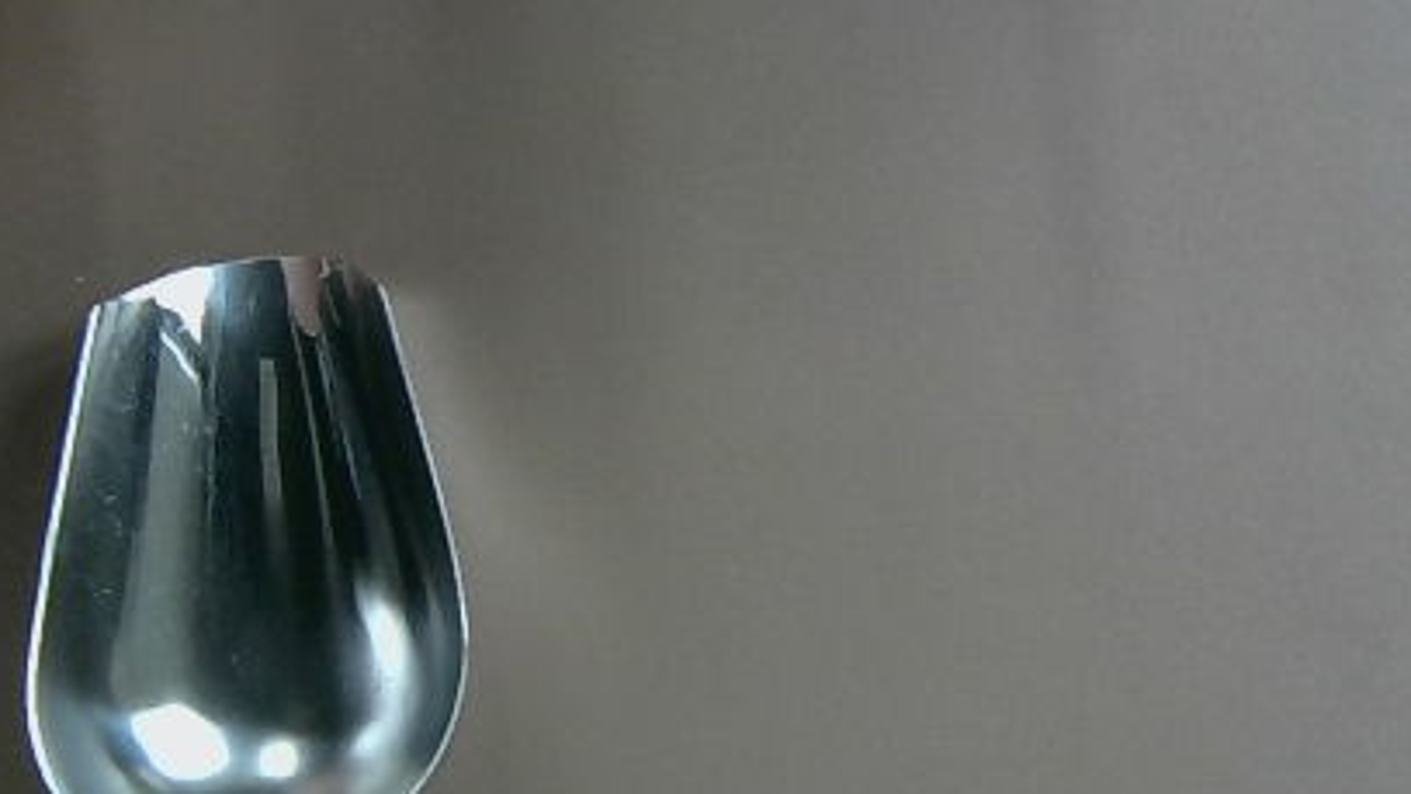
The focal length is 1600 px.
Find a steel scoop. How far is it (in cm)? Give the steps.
Pixel: (247, 598)
Endpoints: (26, 702), (441, 761)
Apparent size = sqrt((441 - 26)^2 + (761 - 702)^2) = 419 px
True size ≈ 9.1 cm
Distance = focal length * true size / apparent size = 1600 * 9.1 / 419 = 34.7 cm
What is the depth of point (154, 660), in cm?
36.6
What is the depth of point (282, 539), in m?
0.377
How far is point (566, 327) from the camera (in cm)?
39.9
